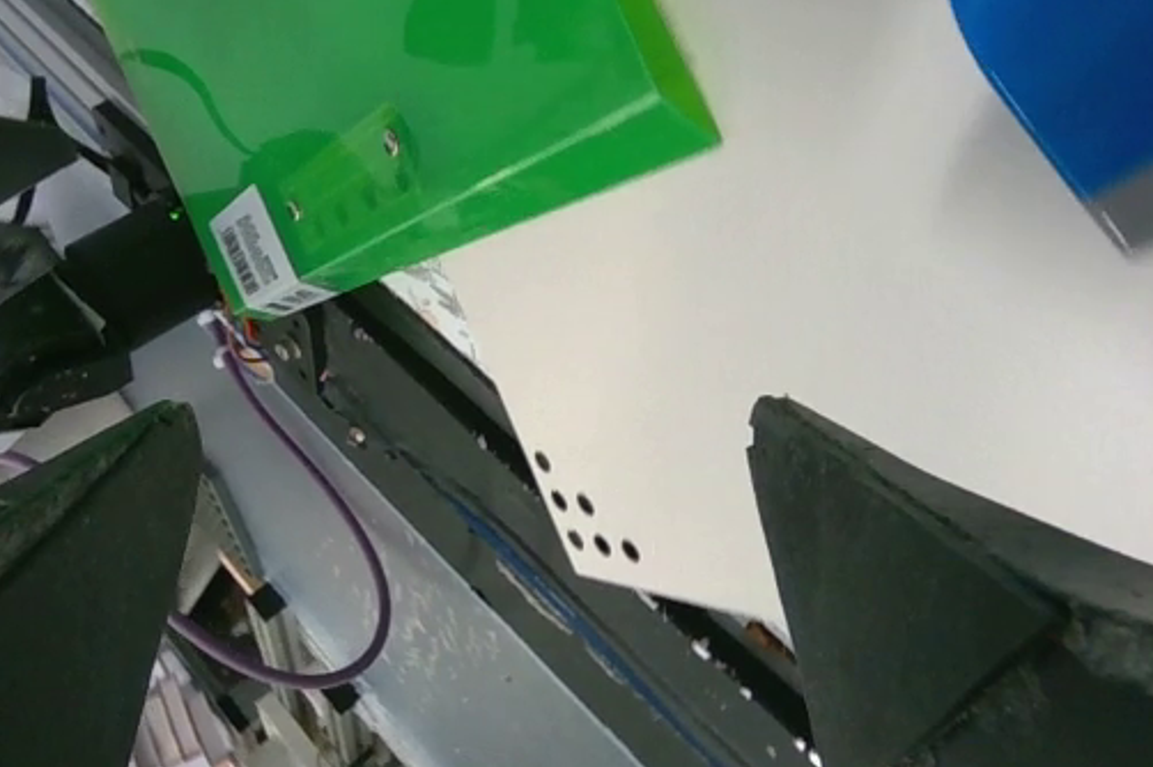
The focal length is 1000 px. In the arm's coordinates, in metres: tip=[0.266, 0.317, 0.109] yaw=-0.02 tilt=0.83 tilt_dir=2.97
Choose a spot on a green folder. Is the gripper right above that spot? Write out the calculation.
Green folder: pixel (409, 76)
Going straight down, the gripper lands at: (825, 165)
Error right in the image ≈ -0.122 m
Error up in the image ≈ -0.031 m (as if seen from straight overhead; perspective puts the point's pixel above the landing spot)
Image right, in the arm's axes = (cos(yaw), sin(yaw)) = (cos(-0.02), sin(-0.02)) = (1.000, -0.020)
Image up, in the arm's axes = (-sin(yaw), cos(yaw)) = (0.020, 1.000)
Move = error right × image right + error up × image up = -0.122 × (1.000, -0.020) + (-0.031) × (0.020, 1.000) = (-0.123, -0.029) m
New position = tip + move = (0.266, 0.317) + (-0.123, -0.029) = (0.143, 0.288) m
Distance to move = √((-0.123)² + (-0.029)²) = 0.126 m
Lined up (within 0.02 m)? 0.126 ≥ 0.02, so no
